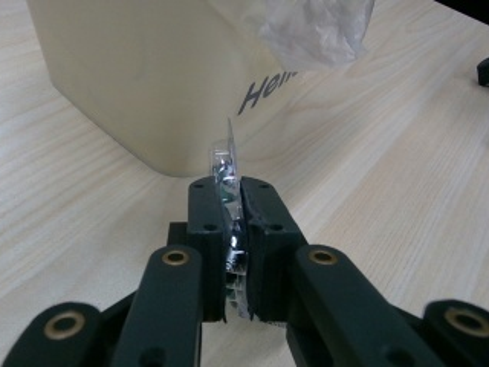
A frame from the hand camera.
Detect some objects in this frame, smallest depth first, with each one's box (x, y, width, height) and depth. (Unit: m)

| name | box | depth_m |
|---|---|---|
| clear plastic bag | [258, 0, 116, 72] | 0.135 |
| beige trash bin | [28, 0, 273, 176] | 0.143 |

